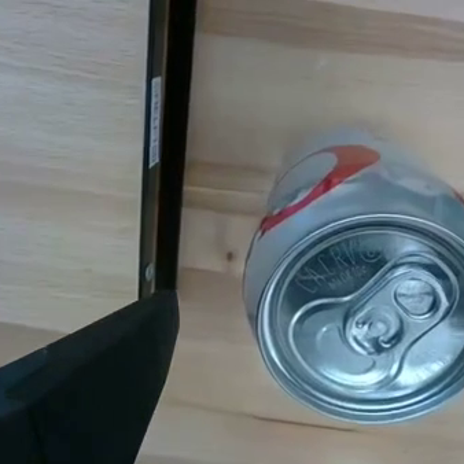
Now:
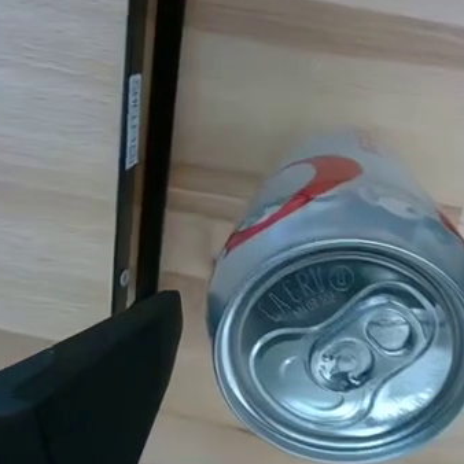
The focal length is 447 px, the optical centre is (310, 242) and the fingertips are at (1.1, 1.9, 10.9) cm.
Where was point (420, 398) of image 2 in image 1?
[444, 359]
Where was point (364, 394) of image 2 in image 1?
[394, 357]
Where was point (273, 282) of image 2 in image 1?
[310, 256]
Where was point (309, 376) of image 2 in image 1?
[344, 342]
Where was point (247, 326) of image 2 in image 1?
[286, 298]
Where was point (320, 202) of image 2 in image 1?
[348, 184]
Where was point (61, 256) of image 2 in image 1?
[86, 253]
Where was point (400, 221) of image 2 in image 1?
[420, 198]
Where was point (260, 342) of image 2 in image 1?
[299, 312]
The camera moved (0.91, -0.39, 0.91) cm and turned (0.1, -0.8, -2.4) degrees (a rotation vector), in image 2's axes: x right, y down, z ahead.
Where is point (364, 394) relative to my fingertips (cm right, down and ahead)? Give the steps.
Match in image 1: (394, 357)
Lens distortion: small
Corrected for the turn = (394, 357) rotated by (-0.1, 0.8, 2.4) degrees = (396, 362)
Parallax in x = 396 - 364 = 32 px
Pixels from centre = 396 - 310 = 86 px
Depth = (focal length * move right - pixels from centre * move ahead) / parallax = (447 * 0.91 - 86 * 0.91) / 32 = (406.77 - 78.26) / 32 = 328.51 / 32 = 10.3 cm
Right of the camera = (x - centre x) * depth / focal length = (364 - 310) * 10.3 / 447 = 1.2 cm
Down from the camera = (y - centre y) * depth / focal length = (394 - 242) * 10.3 / 447 = 3.5 cm
Offset = (right, down, depth) - fingertips = (1.2, 3.5, 10.3) - (1.1, 1.9, 10.9) = (0.1, 1.6, -0.6) cm
If I closed now, would that point be between the fingertips? maybe
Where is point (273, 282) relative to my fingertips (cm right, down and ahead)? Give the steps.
Match in image 1: (310, 256)
Lens distortion: small
Corrected for the turn = (310, 256) rotated by (-0.1, 0.8, 2.4) degrees = (316, 257)
Parallax in x = 316 - 273 = 43 px
Pixels from centre = 316 - 310 = 6 px
Depth = (focal length * move right - pixels from centre * move ahead) / parallax = (447 * 0.91 - 6 * 0.91) / 43 = (406.77 - 5.46) / 43 = 401.31 / 43 = 9.3 cm
Right of the camera = (x - centre x) * depth / focal length = (273 - 310) * 9.3 / 447 = -0.8 cm
Down from the camera = (y - centre y) * depth / focal length = (282 - 242) * 9.3 / 447 = 0.8 cm
Offset = (right, down, depth) - fingertips = (-0.8, 0.8, 9.3) - (1.1, 1.9, 10.9) = (-1.9, -1.1, -1.6) cm
If I closed now, would that point be between the fingertips? maybe
